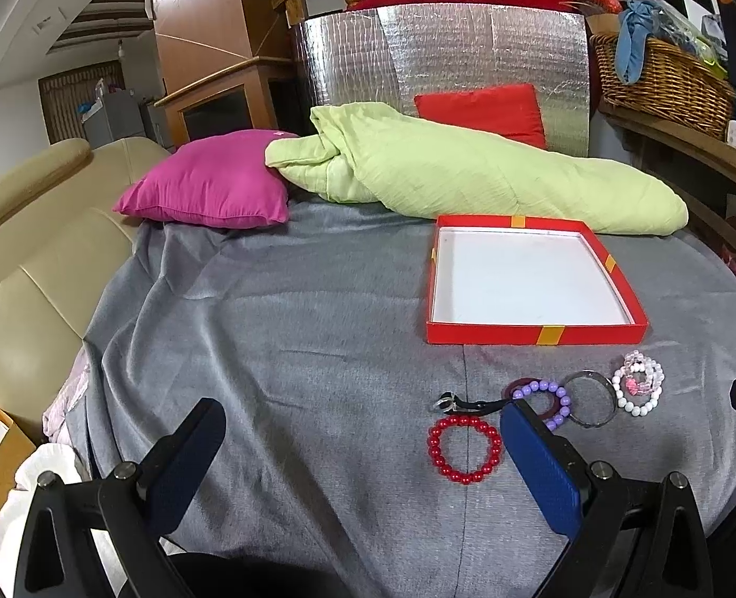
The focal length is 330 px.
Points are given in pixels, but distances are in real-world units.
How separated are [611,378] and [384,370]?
0.798ft

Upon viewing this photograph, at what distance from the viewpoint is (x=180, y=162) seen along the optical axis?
573 millimetres

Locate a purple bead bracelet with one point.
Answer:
[545,400]

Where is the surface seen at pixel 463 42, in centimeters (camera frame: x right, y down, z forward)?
(32.0, -84.6, 78.4)

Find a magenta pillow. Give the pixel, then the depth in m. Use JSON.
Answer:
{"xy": [208, 184], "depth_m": 0.578}

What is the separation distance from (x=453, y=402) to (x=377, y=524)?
0.129 meters

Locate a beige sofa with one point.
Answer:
(18, 263)

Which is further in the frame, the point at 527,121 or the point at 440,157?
the point at 527,121

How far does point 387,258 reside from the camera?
49.9cm

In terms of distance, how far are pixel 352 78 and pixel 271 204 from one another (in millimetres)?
685

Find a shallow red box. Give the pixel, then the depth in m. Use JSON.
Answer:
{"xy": [534, 332], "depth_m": 0.302}

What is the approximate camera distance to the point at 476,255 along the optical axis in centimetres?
46.2

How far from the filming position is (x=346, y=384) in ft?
1.032

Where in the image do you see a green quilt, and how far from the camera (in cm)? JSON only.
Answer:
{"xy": [465, 174], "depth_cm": 50.4}

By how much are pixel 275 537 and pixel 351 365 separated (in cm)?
19.0

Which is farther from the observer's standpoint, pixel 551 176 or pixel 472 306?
pixel 551 176

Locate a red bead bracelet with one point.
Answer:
(464,450)

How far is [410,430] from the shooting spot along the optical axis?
0.870 feet

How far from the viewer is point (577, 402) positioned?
247 mm

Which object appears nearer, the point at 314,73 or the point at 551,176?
the point at 551,176

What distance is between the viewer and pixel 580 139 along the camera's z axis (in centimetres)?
85.7

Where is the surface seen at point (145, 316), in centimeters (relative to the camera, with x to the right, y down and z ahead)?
(-37.0, 2.6, 44.6)

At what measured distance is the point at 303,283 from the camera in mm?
476
